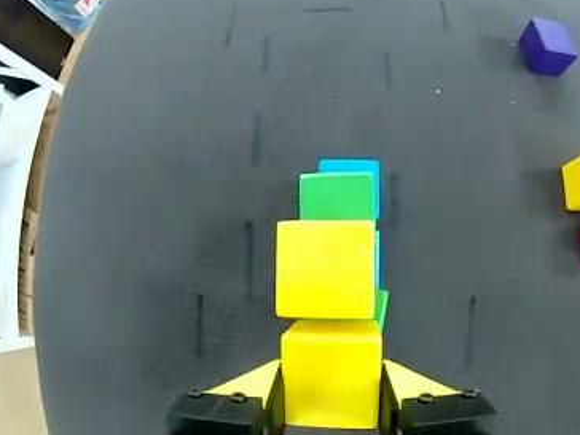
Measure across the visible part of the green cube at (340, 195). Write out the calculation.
Real span ≈ 3.0 cm
Edge pixels: (300, 195), (373, 195)
Span in the image = 373 − 300 = 73 px
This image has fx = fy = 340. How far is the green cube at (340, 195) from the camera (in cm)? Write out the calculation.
Distance from the camera = focal length × real span ÷ span in the image = 340 × 3.0 ÷ 73 = 14.0 cm
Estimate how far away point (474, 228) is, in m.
0.185
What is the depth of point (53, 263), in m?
0.209
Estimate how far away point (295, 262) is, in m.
0.105
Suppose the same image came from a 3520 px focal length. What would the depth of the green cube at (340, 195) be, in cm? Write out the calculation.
Distance from the camera = focal length × real span ÷ span in the image = 3520 × 3.0 ÷ 73 = 144.7 cm
